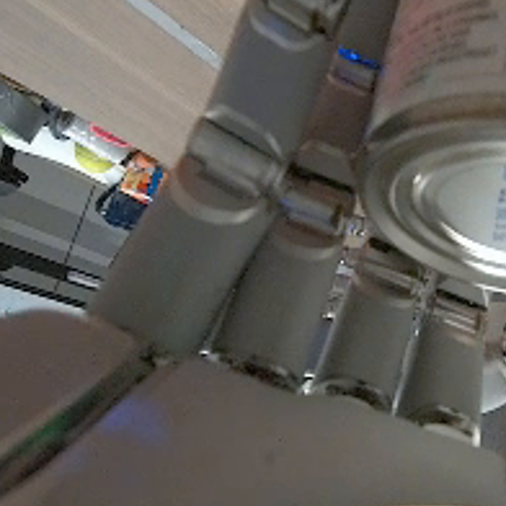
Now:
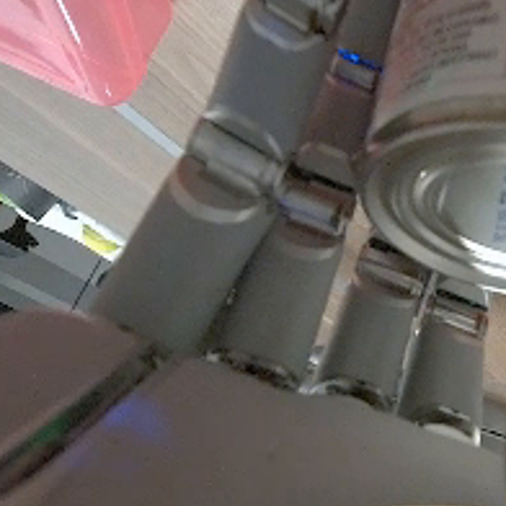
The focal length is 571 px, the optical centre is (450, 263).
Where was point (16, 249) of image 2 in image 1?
[7, 185]
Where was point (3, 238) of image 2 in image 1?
out of view
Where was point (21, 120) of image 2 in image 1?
[10, 13]
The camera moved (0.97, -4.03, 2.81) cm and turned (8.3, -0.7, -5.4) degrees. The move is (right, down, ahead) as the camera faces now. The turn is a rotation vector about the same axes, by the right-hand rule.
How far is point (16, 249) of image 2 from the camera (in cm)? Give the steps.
Same point in image 1: (7, 185)
Lens distortion: small, but non-square pixels can throw off triangulation
Estimated depth: about 146.3 cm
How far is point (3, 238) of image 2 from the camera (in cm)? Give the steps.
Same point in image 1: out of view, so can't triangulate
Estimated depth: about 143.7 cm
